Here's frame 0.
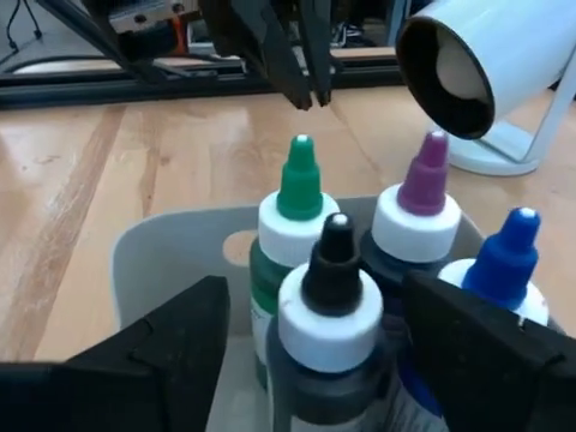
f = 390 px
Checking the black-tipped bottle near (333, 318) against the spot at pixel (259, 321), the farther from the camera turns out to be the spot at pixel (259, 321).
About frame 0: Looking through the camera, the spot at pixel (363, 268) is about thirteen centimetres away.
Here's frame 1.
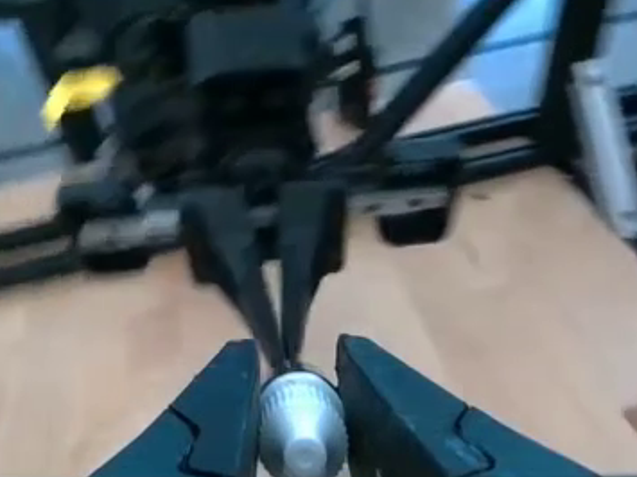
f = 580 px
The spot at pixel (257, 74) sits twenty-three centimetres from the camera.
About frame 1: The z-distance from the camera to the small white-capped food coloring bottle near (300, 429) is nine centimetres.
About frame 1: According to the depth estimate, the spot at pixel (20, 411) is forty-four centimetres from the camera.
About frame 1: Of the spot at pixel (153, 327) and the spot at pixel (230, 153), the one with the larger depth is the spot at pixel (153, 327).
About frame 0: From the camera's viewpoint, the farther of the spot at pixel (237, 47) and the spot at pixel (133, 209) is the spot at pixel (133, 209).
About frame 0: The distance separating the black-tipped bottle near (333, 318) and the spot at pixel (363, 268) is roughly four centimetres.
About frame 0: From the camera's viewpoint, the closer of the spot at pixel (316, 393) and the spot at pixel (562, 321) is the spot at pixel (316, 393).
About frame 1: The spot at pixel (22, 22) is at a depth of eighty-six centimetres.
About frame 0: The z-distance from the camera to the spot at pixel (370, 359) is ten centimetres.
